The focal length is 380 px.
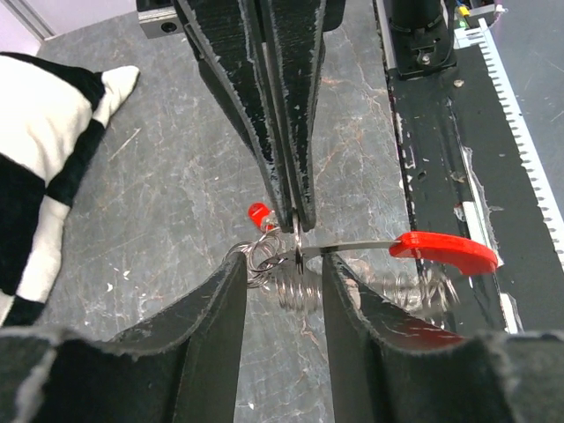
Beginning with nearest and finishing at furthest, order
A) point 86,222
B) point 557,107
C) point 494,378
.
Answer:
point 494,378
point 557,107
point 86,222

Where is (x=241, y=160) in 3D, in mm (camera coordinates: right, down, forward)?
(-53, -65, 492)

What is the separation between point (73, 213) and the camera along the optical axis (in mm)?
537

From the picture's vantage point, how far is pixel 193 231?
45.9 centimetres

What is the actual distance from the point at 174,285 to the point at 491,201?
0.342 metres

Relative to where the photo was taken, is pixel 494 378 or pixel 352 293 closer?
pixel 494 378

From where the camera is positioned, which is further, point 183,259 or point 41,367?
point 183,259

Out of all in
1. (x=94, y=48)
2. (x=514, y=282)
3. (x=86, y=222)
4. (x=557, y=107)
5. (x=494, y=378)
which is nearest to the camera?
(x=494, y=378)

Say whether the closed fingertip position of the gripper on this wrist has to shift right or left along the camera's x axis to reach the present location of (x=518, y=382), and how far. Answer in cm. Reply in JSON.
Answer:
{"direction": "right", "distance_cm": 1.9}

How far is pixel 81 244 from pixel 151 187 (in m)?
0.117

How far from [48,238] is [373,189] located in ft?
1.350

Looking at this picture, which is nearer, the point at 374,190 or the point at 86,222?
the point at 374,190

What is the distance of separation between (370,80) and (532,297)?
316mm

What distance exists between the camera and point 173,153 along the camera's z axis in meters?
0.538

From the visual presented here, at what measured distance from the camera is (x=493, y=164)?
38.2 cm

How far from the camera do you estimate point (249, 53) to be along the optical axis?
105 mm

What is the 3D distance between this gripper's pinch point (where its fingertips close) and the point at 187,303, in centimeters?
5.9

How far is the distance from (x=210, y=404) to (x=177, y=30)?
132 mm

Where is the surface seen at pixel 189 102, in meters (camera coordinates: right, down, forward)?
(-0.142, -0.166, 0.582)

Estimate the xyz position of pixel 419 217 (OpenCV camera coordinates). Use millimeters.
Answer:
(138, 6, 381)

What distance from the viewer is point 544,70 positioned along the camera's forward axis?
1.374 feet

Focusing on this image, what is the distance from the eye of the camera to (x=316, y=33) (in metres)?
0.105

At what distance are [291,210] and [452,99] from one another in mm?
387

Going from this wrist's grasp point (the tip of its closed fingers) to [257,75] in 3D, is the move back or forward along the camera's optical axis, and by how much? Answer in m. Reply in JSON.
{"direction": "back", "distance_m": 0.042}

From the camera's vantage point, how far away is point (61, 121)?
526mm

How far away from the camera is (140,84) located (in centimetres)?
64.7

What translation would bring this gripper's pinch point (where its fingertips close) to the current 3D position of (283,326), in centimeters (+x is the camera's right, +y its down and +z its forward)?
(0.1, 9.3, 22.0)
